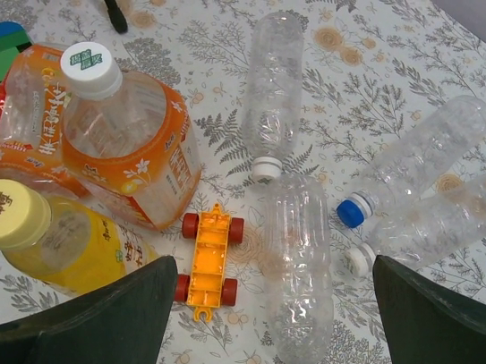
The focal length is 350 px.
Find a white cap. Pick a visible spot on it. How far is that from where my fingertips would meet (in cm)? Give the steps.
Where the fingertips would meet: pixel (274, 263), depth ≈ 14.9 cm
White cap: pixel (89, 67), depth ≈ 20.1 cm
Forward = object depth - fingertip depth = 20.1 - 14.9 = 5.2 cm
Right of the fingertips ≈ -10.7 cm
Down from the fingertips ≈ -10.6 cm
Total distance = √(forward² + right² + down²) = √(5.2² + (-10.7)² + (-10.6)²) = 15.9 cm
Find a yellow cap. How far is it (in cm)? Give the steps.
Pixel: (20, 209)
Edges: (21, 183), (21, 248)
Span in the image = 248 - 183 = 65 px
Physical span ≈ 3.0 cm
Depth = focal length × physical span / span in the image = 350 × 3.0 / 65 = 16.2 cm
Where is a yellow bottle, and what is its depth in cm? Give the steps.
Pixel: (54, 239)
Edges: (45, 281), (80, 205)
Span in the image = √((80 - 45)² + (281 - 205)²) = 84 px
Physical span ≈ 4.6 cm
Depth = focal length × physical span / span in the image = 350 × 4.6 / 84 = 19.2 cm
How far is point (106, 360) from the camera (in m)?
0.089
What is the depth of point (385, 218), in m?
0.390
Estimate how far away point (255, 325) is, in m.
0.360
